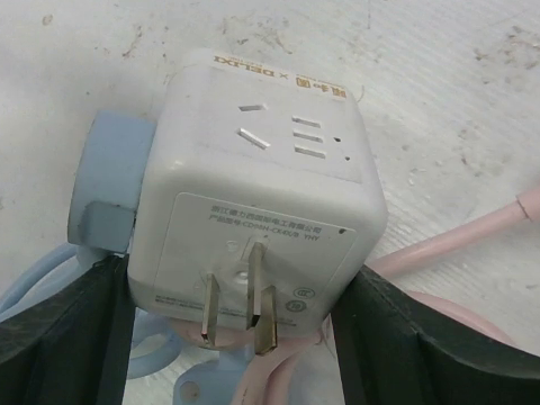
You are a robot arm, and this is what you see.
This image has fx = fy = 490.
Query: how far is point 305,119 from point 246,162 in real life
Measure in centimeters.
Result: About 2.6 cm apart.
Query: Point 350,209 and point 192,239: distance (centimeters)?
Result: Just about 3.6 cm.
Query: Say which is nearer to the lens: point 182,155 or point 416,183.
Result: The nearer one is point 182,155.
Query: Depth reading at point 225,172 (centimeters)?
Result: Somewhere near 10.4 cm.
